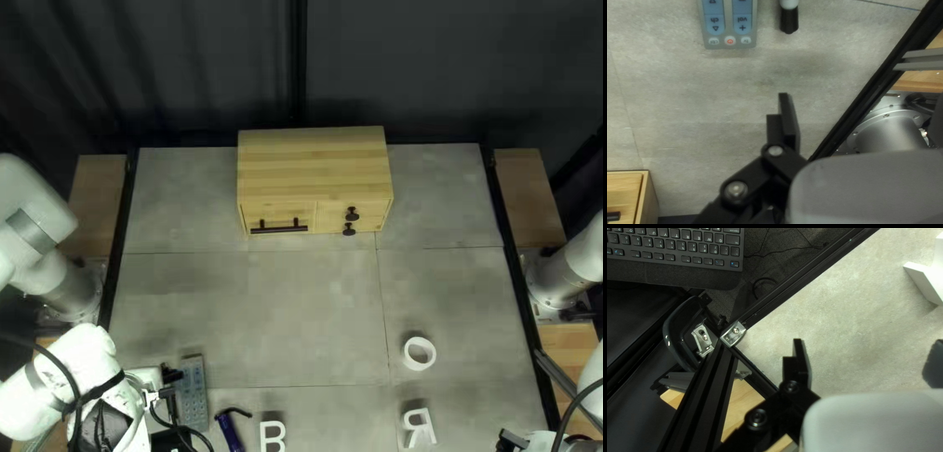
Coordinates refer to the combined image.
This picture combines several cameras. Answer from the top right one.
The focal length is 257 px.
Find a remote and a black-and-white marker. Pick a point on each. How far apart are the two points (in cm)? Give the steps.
Remote: at (727, 14), depth ~ 20.6 cm
Black-and-white marker: at (789, 3), depth ~ 21.1 cm
Difference across the image ~ 5.2 cm
Depth difference = 21.1 - 20.6 = 0.5 cm
Straight-line distance = sqrt(difference across the image**2 + depth difference**2) = sqrt(5.2**2 + 0.5**2) = 5.2 cm
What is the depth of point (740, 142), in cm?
40.6
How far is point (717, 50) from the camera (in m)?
0.26
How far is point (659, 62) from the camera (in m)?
0.26
